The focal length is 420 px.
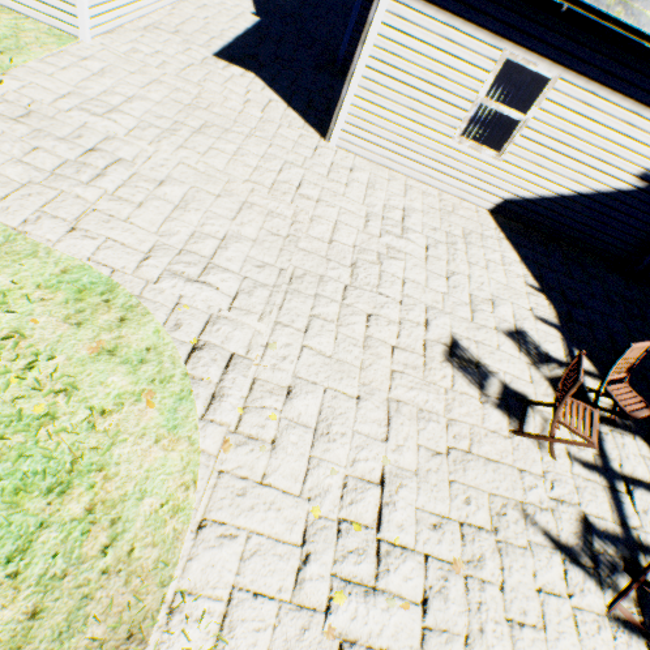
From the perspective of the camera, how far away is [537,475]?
4771mm

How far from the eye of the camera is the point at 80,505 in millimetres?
3185

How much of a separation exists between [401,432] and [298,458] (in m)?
1.21

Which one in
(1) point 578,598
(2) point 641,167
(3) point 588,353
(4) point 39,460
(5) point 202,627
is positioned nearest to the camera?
(5) point 202,627

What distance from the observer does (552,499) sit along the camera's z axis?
464cm

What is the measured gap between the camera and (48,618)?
277cm

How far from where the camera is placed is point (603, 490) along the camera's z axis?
4.96 m

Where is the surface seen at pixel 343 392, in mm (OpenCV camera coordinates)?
(206, 728, 4604)

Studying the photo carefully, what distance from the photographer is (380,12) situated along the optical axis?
6.41 meters

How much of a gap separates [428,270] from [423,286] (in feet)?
1.42

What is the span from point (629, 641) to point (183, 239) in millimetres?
6202

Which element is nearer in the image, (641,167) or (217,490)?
(217,490)

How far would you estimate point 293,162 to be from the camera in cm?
723

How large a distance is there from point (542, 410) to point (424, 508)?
2388 millimetres

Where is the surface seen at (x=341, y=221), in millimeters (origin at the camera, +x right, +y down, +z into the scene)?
(259, -1666, 6609)

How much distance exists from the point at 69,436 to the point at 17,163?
3754mm

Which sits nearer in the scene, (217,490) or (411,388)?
(217,490)

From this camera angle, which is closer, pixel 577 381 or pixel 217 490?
pixel 217 490

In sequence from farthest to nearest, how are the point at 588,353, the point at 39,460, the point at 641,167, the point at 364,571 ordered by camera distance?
the point at 641,167, the point at 588,353, the point at 364,571, the point at 39,460

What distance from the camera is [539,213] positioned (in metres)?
8.39

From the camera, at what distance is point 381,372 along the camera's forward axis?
495 centimetres

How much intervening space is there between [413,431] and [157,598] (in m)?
2.77

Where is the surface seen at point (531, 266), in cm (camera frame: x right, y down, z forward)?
(382, -109, 770)
